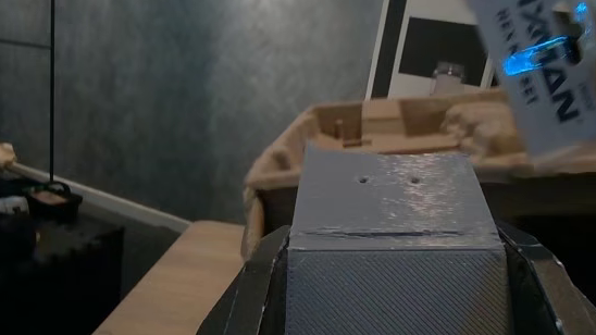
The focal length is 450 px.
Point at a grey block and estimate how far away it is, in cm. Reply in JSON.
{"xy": [397, 275], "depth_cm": 8.7}
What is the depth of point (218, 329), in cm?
7.2
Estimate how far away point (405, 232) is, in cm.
9.4
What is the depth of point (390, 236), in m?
0.093
